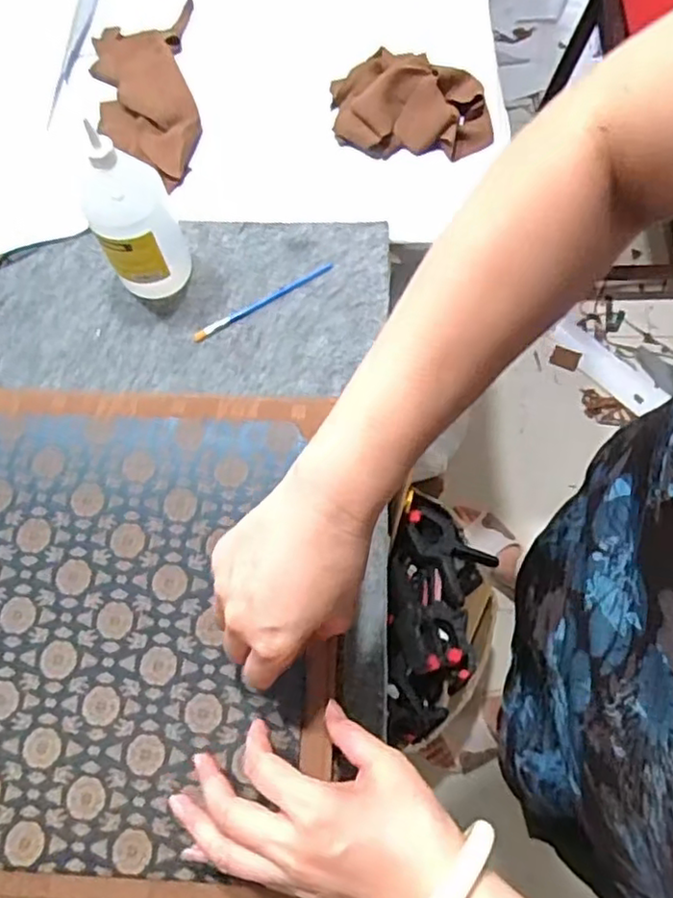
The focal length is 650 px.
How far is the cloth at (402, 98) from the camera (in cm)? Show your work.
Edges: (331, 108), (488, 109)
Physical span parallel to the image plane ≈ 19.5 cm
Span in the image = √((488 − 331)² + (109 − 108)²) = 157 px
Depth = focal length × physical span ÷ span in the image = 650 × 19.5 ÷ 157 = 80.7 cm
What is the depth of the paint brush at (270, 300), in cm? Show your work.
Edges: (193, 340), (332, 264)
Physical span parallel to the image plane ≈ 17.3 cm
Span in the image = √((332 − 193)² + (340 − 264)²) = 158 px
Depth = focal length × physical span ÷ span in the image = 650 × 17.3 ÷ 158 = 71.2 cm
